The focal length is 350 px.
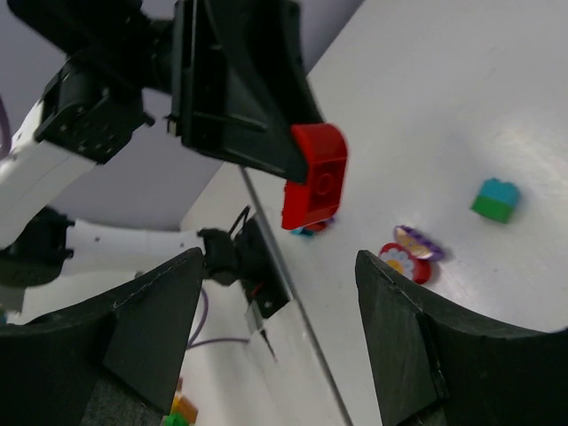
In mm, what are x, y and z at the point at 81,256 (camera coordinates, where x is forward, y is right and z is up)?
(457, -278, -60)

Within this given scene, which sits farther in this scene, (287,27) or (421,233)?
(421,233)

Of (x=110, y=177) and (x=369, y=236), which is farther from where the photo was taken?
(x=110, y=177)

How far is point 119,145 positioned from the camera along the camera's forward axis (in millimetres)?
305

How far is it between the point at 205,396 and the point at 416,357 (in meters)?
0.81

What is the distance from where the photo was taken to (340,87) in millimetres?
627

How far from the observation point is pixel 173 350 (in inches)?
4.42

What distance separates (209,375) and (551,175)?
0.72 metres

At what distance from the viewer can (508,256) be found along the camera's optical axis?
386 millimetres

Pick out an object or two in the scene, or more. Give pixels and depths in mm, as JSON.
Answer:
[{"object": "red lego", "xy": [314, 177], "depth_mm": 197}]

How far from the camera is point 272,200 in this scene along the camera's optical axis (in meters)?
0.71

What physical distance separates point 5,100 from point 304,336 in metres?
0.65

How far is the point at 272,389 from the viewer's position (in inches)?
23.98

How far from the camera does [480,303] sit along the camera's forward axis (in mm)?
398

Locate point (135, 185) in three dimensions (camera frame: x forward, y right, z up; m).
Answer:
(0.812, -0.364, 0.060)

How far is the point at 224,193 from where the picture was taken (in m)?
0.83

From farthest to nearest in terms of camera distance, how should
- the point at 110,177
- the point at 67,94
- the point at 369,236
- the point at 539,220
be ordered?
the point at 110,177 > the point at 369,236 > the point at 539,220 > the point at 67,94

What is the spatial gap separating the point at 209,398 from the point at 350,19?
0.82m
